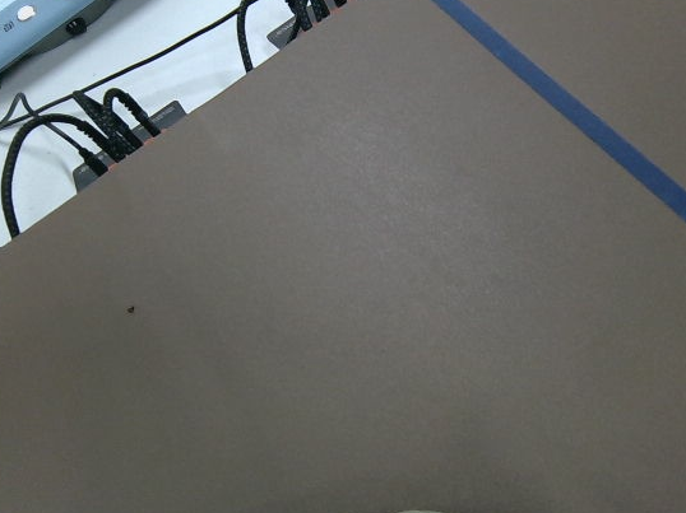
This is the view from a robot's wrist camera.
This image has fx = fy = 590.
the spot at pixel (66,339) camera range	280 mm.
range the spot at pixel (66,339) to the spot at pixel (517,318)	204 mm.
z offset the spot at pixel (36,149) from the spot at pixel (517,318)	249 mm.
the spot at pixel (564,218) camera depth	244 mm.
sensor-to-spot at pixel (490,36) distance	292 mm.
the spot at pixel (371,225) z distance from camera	265 mm.
